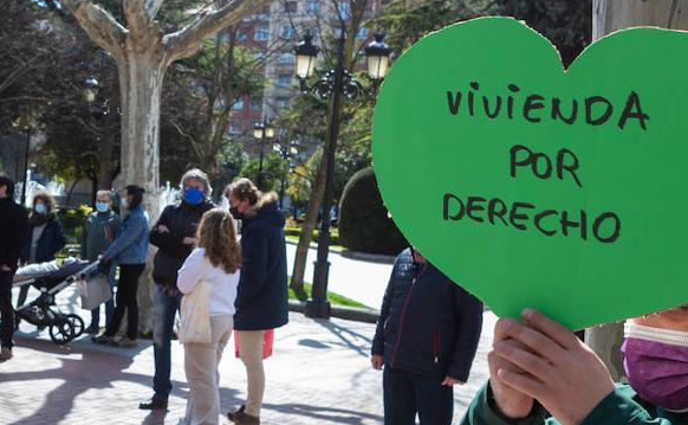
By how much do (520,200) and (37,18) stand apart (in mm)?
34777

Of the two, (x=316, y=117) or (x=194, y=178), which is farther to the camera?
(x=316, y=117)

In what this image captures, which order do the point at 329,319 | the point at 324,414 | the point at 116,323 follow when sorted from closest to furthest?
1. the point at 324,414
2. the point at 116,323
3. the point at 329,319

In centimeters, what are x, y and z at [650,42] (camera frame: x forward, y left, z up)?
(137, -38, 21)

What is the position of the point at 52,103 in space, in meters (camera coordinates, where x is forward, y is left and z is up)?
(34.90, 10.26, 3.88)

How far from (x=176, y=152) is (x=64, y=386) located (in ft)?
106

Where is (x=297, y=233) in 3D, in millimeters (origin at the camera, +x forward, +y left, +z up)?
(45949, 2149, -976)

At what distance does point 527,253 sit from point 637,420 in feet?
0.84

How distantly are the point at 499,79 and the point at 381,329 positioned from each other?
489 cm

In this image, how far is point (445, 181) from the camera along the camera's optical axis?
145 cm

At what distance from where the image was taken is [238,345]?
773 cm

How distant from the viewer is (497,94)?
144 cm

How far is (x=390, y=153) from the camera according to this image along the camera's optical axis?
1492mm

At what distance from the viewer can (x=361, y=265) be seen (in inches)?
1127

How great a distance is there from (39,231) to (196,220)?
5277 mm

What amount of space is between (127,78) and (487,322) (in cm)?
861

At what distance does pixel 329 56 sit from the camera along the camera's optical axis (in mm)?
34365

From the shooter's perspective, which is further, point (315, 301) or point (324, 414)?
point (315, 301)

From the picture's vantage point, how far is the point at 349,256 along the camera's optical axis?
105 ft

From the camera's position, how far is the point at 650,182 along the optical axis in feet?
4.44

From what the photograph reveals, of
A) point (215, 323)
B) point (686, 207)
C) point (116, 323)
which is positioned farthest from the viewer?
point (116, 323)

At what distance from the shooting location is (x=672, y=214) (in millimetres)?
1350

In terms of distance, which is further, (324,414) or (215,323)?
(324,414)
